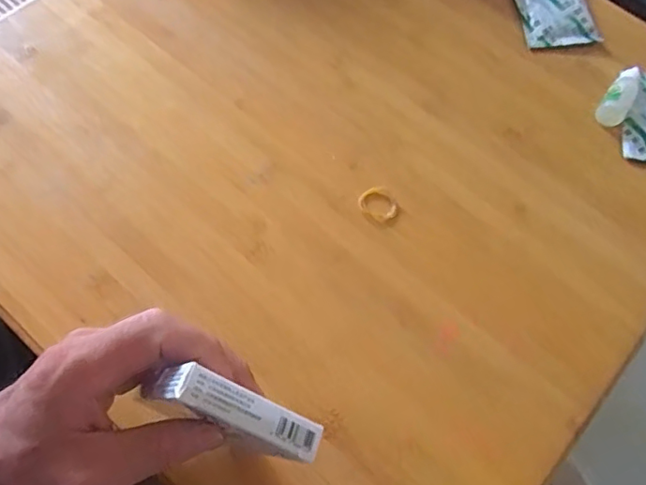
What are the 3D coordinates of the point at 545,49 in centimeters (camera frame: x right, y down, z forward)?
(20.0, -17.3, 54.1)

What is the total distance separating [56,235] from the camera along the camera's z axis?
39.7cm

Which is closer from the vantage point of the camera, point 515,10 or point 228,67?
point 228,67

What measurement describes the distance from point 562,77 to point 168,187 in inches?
14.22

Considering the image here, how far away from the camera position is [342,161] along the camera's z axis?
1.481 ft

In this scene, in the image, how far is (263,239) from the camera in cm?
41.3

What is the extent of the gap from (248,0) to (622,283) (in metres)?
0.40

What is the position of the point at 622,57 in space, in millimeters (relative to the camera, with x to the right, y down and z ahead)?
(270, -165, 546)

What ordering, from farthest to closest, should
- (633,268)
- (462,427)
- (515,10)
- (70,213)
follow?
(515,10)
(633,268)
(70,213)
(462,427)

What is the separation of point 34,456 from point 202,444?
79mm

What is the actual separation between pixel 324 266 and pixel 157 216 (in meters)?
0.13

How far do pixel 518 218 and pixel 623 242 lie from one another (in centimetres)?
8.6

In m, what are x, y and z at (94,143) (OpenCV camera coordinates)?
(-0.182, -0.077, 0.438)

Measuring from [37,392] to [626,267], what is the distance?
16.47 inches

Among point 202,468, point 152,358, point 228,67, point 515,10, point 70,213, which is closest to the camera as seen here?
point 152,358

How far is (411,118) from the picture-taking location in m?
0.48

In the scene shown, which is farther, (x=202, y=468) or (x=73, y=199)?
(x=73, y=199)

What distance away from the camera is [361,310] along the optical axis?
394mm

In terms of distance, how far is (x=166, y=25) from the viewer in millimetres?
503

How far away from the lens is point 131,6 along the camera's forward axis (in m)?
0.52

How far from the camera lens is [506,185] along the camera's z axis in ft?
1.51

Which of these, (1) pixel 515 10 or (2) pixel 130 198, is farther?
(1) pixel 515 10

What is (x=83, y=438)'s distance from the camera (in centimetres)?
24.5
